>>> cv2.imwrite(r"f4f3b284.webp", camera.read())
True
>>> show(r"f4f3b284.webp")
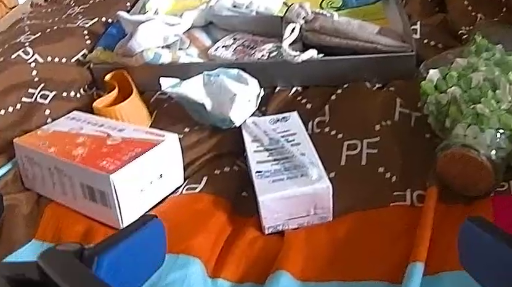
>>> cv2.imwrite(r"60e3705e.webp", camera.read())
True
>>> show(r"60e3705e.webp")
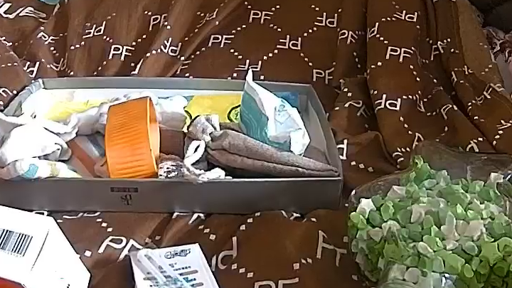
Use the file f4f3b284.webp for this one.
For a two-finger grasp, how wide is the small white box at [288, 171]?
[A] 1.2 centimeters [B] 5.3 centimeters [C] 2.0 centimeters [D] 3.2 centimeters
B
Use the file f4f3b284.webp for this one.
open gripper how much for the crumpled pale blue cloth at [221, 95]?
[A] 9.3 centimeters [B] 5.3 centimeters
B
